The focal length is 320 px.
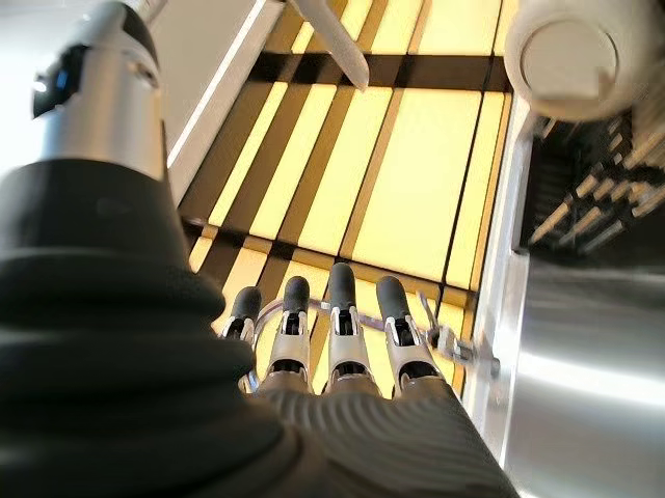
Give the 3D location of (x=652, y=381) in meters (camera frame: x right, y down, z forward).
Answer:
(0.435, 0.192, 0.416)

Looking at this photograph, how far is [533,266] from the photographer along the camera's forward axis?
506mm

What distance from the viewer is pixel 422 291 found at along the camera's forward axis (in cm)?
68.8

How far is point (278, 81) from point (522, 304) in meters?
0.883

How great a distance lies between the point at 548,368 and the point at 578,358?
4.0 cm

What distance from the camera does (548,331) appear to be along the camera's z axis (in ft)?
1.558

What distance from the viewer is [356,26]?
3.281 feet

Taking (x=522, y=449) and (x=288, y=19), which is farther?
(x=288, y=19)

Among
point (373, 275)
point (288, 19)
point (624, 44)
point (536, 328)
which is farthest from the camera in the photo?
point (288, 19)

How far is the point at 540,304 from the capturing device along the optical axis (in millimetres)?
488

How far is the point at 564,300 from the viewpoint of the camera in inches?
18.85

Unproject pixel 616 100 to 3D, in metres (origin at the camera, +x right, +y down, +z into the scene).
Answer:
(0.366, -0.157, 0.393)

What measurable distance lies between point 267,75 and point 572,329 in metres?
0.970

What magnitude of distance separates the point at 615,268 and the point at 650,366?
0.430ft

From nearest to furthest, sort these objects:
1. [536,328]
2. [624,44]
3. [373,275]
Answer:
[624,44] → [536,328] → [373,275]

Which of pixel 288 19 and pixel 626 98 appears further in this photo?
pixel 288 19

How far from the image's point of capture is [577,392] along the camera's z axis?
0.441 meters

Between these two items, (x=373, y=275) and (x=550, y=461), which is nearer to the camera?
(x=550, y=461)

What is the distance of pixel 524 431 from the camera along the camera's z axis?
450 mm

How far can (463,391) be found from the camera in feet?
1.817

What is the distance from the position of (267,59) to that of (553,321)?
948 millimetres

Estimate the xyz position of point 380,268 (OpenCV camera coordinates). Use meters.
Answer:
(0.160, 0.085, 0.735)

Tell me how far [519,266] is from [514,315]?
77 mm
